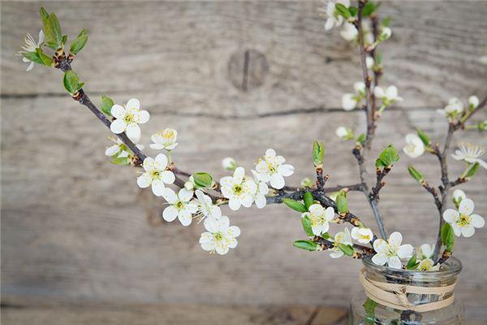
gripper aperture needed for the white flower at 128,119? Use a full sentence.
From the image, the width of the white flower at 128,119 is estimated at 2.2 cm.

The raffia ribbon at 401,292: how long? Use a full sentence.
The real-world length of the raffia ribbon at 401,292 comes to approximately 5.3 cm.

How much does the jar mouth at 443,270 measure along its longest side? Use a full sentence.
In the real world, the longest dimension of the jar mouth at 443,270 is about 5.9 cm.

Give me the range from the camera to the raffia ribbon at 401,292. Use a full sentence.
Measured from the camera, the raffia ribbon at 401,292 is 42.3 cm away.

